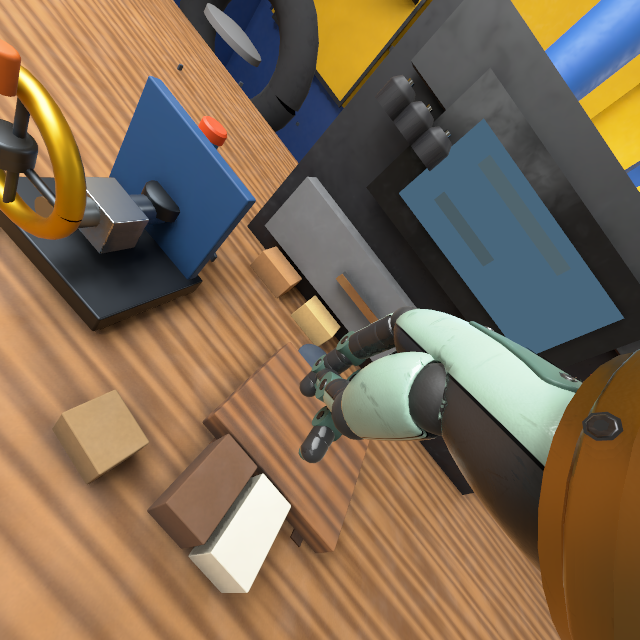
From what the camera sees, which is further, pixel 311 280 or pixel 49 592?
pixel 311 280

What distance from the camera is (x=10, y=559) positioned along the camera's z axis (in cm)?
24.6

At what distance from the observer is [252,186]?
88.8 cm

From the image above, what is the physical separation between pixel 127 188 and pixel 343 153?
15.91 inches

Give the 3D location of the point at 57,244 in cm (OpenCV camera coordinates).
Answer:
(-33.2, -9.5, 36.8)

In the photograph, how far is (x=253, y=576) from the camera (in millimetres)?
315

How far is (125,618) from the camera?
0.897ft

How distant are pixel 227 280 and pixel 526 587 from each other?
114.8cm

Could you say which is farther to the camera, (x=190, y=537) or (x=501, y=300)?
(x=501, y=300)

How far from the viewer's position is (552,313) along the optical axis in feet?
1.704

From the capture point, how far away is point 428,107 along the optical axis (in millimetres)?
470

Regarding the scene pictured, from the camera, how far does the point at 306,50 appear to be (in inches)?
51.22

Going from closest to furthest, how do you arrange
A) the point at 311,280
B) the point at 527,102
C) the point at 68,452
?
the point at 68,452
the point at 527,102
the point at 311,280

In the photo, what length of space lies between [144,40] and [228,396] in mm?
1120

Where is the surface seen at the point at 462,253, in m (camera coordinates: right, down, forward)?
(0.263, -0.123, 0.537)

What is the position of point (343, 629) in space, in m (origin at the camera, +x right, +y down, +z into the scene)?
(0.033, 0.433, 0.408)

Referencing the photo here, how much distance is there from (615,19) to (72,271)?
1328 mm

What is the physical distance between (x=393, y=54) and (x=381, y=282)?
402mm

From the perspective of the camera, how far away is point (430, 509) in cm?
68.8

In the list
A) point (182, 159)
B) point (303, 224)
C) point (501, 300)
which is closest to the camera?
point (182, 159)

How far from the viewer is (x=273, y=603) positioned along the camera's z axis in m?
0.364

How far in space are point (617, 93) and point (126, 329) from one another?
3530 mm

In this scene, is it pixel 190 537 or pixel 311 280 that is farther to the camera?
pixel 311 280
